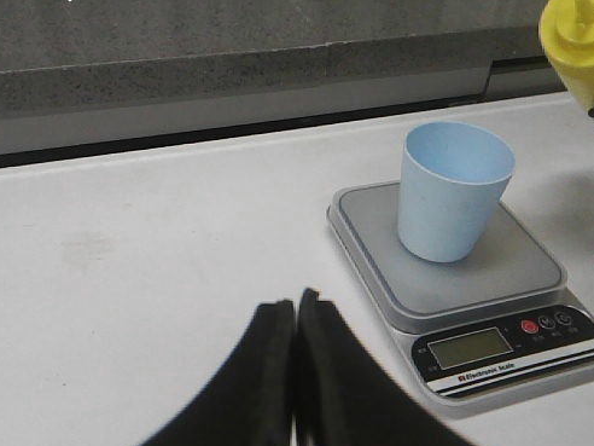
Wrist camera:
| the spot at pixel (x=450, y=52) distance to camera | 637 millimetres |
| the spot at pixel (x=355, y=278) camera depth | 472 millimetres |
| additional distance the spot at pixel (x=16, y=23) beyond the spot at pixel (x=418, y=354) | 172 millimetres |
| closer: the spot at pixel (x=16, y=85) or the spot at pixel (x=490, y=134) | the spot at pixel (x=490, y=134) |
| sensor-to-spot at pixel (x=345, y=210) distance | 481 millimetres |
